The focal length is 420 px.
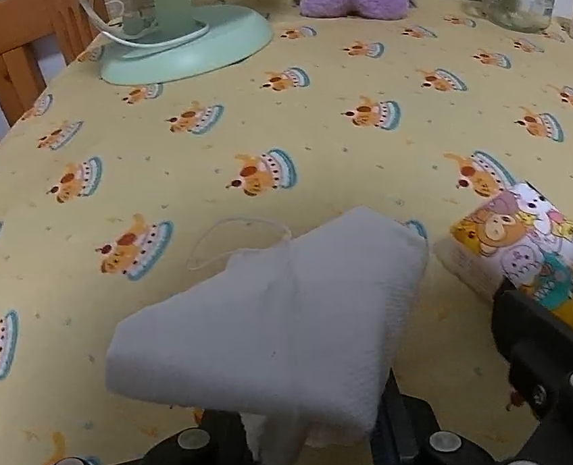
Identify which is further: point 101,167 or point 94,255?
point 101,167

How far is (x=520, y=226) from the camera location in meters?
0.13

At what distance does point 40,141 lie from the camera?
28.0 cm

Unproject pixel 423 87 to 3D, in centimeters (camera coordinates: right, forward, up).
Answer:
(9.7, 27.8, 10.6)

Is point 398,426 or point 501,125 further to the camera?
point 501,125

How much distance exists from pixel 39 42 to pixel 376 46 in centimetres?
49.6

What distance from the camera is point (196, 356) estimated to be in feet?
0.21

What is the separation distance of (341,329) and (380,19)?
0.41 m

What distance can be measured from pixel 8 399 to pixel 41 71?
0.58 m

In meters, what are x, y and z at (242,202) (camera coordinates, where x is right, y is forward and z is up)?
(-0.022, 0.205, 0.015)

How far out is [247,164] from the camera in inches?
8.93

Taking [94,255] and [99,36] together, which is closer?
[94,255]

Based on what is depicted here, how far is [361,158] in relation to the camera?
22.1 cm

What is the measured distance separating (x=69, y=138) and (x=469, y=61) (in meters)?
0.33

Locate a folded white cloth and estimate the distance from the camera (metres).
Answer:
(283, 323), 0.073 metres

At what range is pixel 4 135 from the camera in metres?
0.61

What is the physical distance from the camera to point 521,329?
90 millimetres

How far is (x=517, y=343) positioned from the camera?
0.09m
